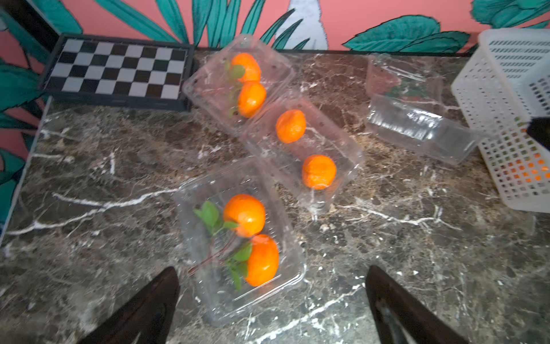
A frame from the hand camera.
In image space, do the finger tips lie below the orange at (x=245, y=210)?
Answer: yes
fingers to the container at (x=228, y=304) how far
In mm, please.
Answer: roughly 240 mm
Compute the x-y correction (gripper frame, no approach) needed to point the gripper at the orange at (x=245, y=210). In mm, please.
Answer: left by 34 mm, down by 84 mm
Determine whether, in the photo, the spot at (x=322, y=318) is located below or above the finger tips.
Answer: below
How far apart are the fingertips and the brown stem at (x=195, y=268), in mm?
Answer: roughly 247 mm
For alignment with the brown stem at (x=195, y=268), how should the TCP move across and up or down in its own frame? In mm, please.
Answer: left by 113 mm, down by 173 mm
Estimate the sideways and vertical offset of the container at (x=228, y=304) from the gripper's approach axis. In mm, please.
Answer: left by 61 mm, down by 207 mm
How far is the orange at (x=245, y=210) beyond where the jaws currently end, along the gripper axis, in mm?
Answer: roughly 152 mm
